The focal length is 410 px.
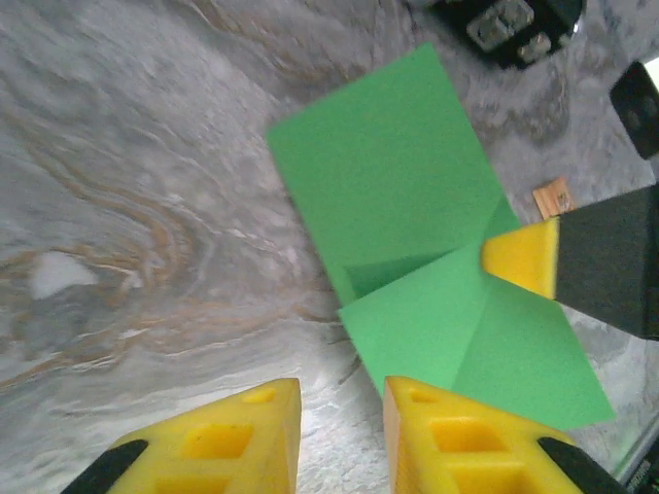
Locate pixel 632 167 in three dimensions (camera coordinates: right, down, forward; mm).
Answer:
(333, -90, 446)

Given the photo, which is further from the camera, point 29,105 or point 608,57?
point 608,57

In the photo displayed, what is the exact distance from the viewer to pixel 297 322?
0.21m

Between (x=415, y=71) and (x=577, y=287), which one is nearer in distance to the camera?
(x=577, y=287)

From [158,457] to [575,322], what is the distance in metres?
0.37

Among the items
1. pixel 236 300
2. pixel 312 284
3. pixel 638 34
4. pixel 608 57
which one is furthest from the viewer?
pixel 638 34

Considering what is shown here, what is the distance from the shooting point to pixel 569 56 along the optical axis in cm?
41.0

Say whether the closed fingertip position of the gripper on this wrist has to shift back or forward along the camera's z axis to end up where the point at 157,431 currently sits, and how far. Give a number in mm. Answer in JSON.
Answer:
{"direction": "back", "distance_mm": 26}

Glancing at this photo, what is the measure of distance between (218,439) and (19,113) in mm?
168

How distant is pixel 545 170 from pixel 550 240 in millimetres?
222

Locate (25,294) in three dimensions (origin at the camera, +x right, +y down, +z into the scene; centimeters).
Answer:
(-12.2, 1.9, 15.7)

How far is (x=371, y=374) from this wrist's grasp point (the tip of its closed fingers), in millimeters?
115

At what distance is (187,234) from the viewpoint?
0.631 feet

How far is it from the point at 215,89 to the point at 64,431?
170 millimetres

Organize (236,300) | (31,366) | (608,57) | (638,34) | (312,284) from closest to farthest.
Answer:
(31,366) < (236,300) < (312,284) < (608,57) < (638,34)

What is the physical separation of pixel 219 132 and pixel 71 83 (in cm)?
6.6

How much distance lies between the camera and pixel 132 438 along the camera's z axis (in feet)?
0.21

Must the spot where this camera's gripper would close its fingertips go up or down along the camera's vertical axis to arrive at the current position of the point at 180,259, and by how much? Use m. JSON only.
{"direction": "up", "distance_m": 0.029}

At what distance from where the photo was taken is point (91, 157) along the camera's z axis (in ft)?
0.58

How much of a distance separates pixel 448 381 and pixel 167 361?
0.13m

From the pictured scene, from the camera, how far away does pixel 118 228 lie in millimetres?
177

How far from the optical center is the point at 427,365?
200 millimetres

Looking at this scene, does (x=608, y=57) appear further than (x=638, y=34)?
No

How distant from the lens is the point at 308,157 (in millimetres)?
217

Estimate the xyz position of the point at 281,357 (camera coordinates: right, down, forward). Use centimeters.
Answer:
(-2.7, 5.6, 20.7)

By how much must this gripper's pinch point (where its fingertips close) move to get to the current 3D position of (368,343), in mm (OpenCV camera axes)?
(16, 13, 110)

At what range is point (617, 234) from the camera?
0.16 meters
